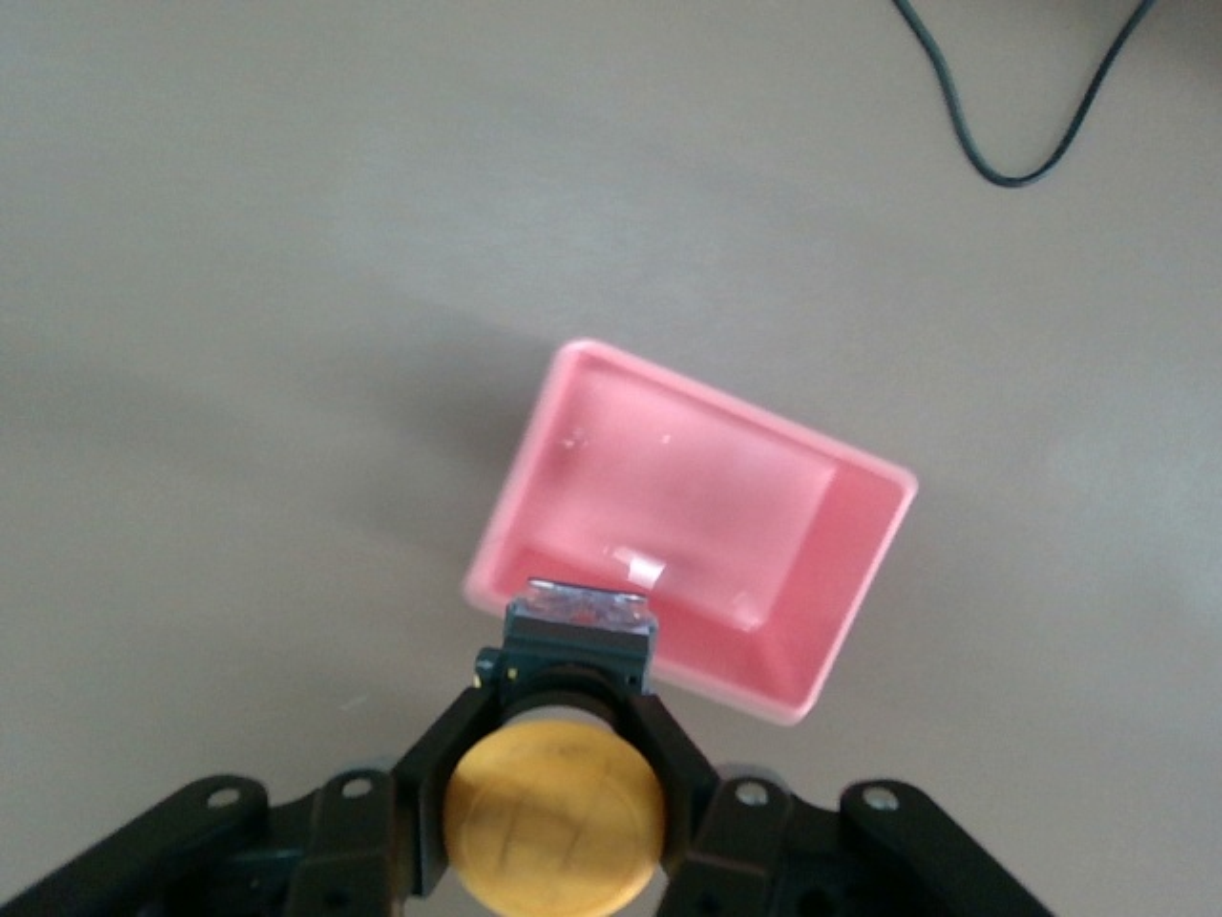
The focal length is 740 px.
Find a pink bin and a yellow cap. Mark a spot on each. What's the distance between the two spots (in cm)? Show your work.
Pink bin: pixel (655, 486), depth ≈ 34.8 cm
Yellow cap: pixel (554, 820), depth ≈ 12.1 cm
Gap in the image plane ≈ 5.5 cm
Depth gap = 34.8 − 12.1 = 22.7 cm
Straight-line distance = √(gap in the image plane² + depth gap²) = √(5.5² + 22.7²) = 23.4 cm
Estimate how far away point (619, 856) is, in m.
0.121
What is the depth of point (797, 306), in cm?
33.7
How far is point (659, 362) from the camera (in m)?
0.340
